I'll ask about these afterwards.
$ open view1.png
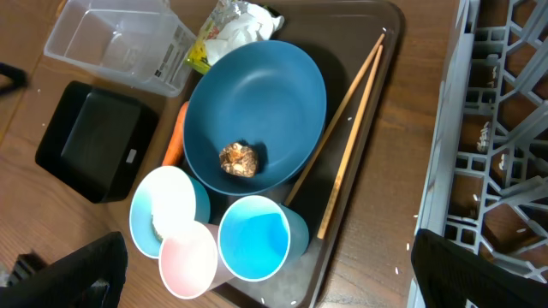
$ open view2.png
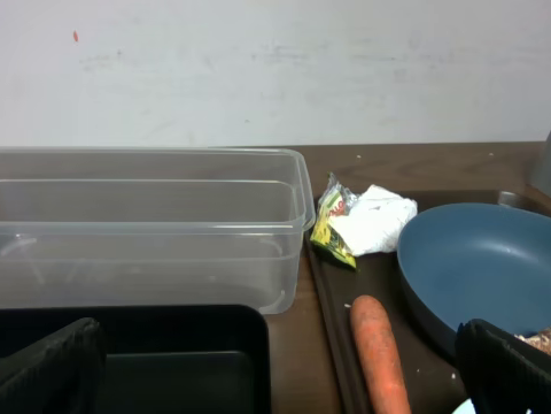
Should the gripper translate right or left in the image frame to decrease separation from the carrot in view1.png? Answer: left
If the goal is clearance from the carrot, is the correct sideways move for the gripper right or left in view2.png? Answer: left
